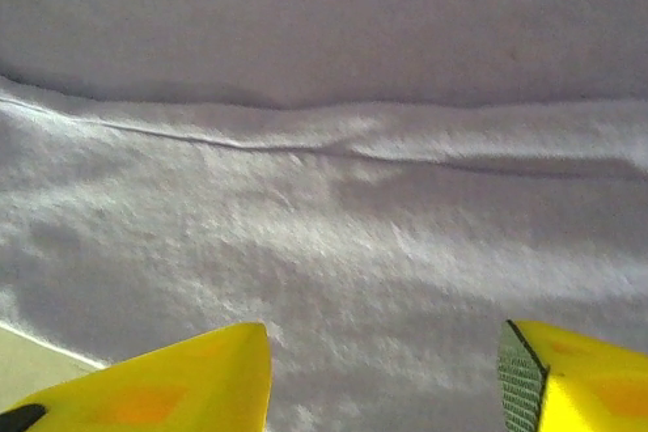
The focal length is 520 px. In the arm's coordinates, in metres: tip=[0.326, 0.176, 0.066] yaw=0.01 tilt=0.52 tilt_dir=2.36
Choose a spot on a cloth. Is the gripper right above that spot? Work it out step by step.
Cloth: pixel (377, 231)
Where the gripper would land: (454, 264)
Gap right in the image ≈ -0.023 m
Gap up in the image ≈ 0.007 m
Image right, in the arm's axes = (cos(yaw), sin(yaw)) = (cos(0.01), sin(0.01)) = (1.000, 0.010)
Image up, in the arm's axes = (-sin(yaw), cos(yaw)) = (-0.010, 1.000)
Move = gap right × image right + gap up × image up = -0.023 × (1.000, 0.010) + 0.007 × (-0.010, 1.000) = (-0.023, 0.007) m
Target = tip + move = (0.326, 0.176) + (-0.023, 0.007) = (0.303, 0.183) m
Length of the move = √((-0.023)² + 0.007²) = 0.024 m
Lined up (within 0.02 m)? 0.024 ≥ 0.02, so no
